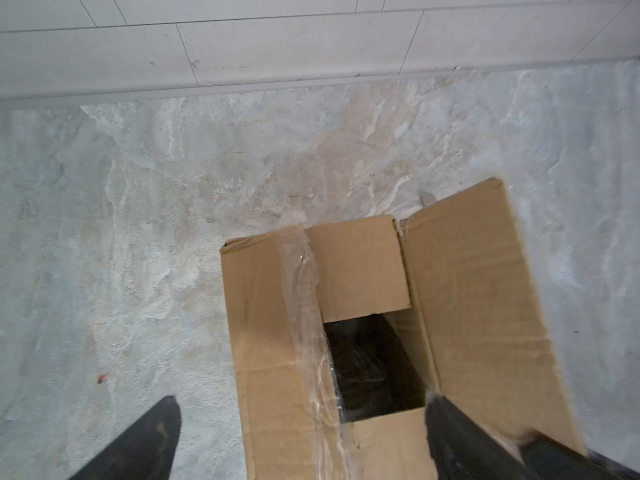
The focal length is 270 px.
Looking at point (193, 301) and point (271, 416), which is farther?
point (193, 301)

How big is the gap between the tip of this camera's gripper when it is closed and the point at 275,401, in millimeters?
78

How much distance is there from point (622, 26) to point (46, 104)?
88.2 centimetres

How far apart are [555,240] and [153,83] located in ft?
2.048

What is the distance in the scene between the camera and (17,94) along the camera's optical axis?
0.380 meters

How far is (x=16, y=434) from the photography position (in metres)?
0.258

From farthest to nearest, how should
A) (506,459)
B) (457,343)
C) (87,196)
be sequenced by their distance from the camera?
(87,196), (457,343), (506,459)

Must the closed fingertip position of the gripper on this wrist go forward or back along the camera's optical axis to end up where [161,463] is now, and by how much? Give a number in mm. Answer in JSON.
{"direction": "back", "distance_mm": 18}

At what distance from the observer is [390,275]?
19.1cm

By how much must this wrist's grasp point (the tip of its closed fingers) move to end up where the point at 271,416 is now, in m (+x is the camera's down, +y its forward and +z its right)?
(0.044, 0.065, -0.022)

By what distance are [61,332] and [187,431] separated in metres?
0.188

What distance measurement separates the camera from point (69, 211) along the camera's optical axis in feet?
1.092

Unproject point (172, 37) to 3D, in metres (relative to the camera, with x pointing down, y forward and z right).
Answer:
(-0.253, 0.361, -0.199)

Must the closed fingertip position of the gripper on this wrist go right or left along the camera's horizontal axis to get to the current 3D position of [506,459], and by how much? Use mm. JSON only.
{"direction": "right", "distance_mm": 52}

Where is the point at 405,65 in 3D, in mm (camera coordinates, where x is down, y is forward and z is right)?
(-267, 469, 138)

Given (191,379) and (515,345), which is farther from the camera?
(191,379)

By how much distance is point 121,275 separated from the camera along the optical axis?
31.7cm

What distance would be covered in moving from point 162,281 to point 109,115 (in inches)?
9.85

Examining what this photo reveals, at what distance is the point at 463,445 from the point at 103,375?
37.1cm

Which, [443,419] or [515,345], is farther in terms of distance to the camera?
[515,345]

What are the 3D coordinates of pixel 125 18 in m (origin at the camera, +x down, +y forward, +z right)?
(-0.256, 0.332, -0.242)

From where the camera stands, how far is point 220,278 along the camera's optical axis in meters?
0.330

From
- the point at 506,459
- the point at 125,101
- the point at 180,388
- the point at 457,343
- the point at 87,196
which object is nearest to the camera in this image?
the point at 506,459

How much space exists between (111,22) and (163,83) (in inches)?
3.35

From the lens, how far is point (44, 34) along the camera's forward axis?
0.327m

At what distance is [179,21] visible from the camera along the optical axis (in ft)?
1.136

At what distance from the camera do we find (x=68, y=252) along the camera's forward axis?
31.8cm
